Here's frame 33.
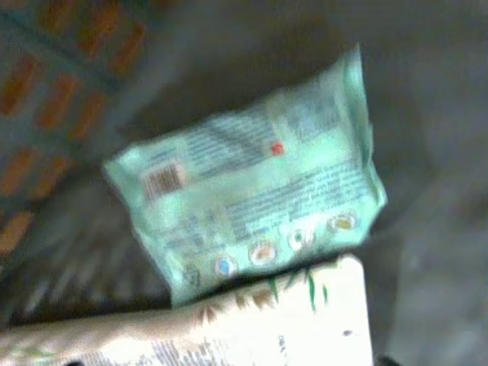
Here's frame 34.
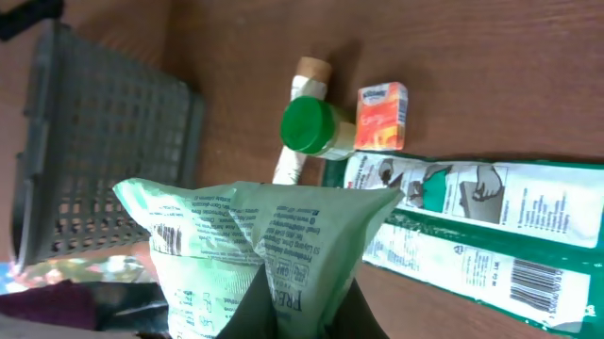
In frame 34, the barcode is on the right.
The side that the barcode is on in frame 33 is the left.
